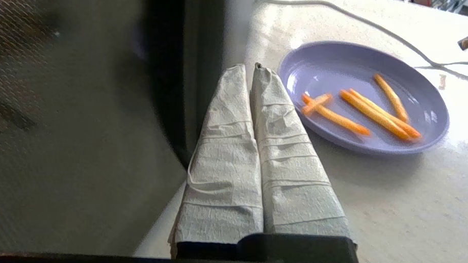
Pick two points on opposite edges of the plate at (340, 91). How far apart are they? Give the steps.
True span: about 18.7 cm
Opposite edges: (279, 70), (447, 129)
Span in pixels = sqrt((447 - 279)^2 + (129 - 70)^2) = 178 px
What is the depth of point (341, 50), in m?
0.438
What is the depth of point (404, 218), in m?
0.281
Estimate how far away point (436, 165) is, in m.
0.331
